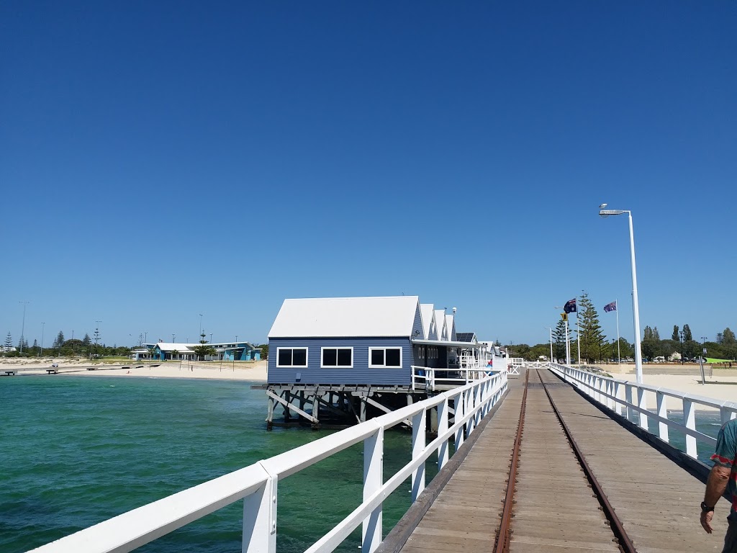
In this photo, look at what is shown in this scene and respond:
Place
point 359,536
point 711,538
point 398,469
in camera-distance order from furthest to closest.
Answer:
point 398,469 > point 359,536 > point 711,538

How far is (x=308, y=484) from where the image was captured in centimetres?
1667

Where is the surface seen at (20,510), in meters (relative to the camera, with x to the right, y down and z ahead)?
(-9.28, 6.25, 14.80)

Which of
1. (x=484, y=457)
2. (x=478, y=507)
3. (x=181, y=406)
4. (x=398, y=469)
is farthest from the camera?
(x=181, y=406)

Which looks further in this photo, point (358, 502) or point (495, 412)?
point (495, 412)

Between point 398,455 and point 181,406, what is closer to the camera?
point 398,455

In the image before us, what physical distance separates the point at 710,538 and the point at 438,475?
11.3ft

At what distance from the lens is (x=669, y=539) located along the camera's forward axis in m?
5.75

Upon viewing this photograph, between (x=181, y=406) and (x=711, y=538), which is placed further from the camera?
(x=181, y=406)

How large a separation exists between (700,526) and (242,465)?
53.9 ft

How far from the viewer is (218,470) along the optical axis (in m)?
19.1

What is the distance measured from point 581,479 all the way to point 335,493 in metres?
8.77

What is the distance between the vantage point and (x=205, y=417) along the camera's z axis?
3525 centimetres

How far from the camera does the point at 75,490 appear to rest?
16812mm

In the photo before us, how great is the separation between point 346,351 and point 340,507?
14.8 m

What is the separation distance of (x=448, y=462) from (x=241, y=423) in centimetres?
2535

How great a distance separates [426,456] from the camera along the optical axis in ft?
22.8

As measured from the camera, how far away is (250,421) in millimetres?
33094

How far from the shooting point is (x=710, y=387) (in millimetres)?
50000

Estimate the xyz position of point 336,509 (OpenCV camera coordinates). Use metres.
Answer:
(-0.82, 5.97, 14.23)

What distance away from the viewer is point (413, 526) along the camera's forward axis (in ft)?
19.4

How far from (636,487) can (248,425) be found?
25882 mm

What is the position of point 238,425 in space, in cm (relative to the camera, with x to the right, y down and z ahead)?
(-733, 842, 3131)
